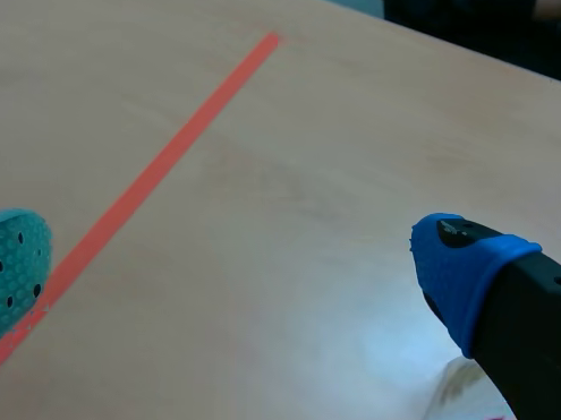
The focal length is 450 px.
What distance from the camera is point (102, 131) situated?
42.7 centimetres

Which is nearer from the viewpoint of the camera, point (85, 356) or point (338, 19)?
point (85, 356)

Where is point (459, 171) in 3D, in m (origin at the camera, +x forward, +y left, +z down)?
(0.434, -0.174, -0.038)

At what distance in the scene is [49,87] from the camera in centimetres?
45.5

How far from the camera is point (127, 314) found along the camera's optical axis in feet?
1.082

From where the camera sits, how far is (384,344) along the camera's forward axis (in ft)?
1.091

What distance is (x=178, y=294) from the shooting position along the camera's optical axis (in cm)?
34.1

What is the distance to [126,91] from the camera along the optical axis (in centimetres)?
46.0

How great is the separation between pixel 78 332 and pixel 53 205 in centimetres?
12.0

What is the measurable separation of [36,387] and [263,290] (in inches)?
6.80

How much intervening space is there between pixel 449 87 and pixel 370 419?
36.9 centimetres

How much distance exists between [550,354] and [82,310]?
325 millimetres

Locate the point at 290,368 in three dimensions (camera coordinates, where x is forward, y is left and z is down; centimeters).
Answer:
(31.7, -0.7, 11.4)

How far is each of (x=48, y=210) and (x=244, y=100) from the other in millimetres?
218

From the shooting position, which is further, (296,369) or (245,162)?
(245,162)

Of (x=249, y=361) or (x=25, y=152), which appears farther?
(x=25, y=152)

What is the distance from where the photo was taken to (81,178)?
1.296ft

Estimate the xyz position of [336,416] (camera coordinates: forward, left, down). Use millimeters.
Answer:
(302, -38, 142)

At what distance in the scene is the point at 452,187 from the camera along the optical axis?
1.386 feet

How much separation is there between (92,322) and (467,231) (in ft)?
0.992

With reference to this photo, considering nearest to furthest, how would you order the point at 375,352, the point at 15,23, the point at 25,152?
the point at 375,352, the point at 25,152, the point at 15,23

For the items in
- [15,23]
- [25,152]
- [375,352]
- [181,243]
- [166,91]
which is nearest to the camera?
[375,352]

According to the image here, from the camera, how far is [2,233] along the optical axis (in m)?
0.094
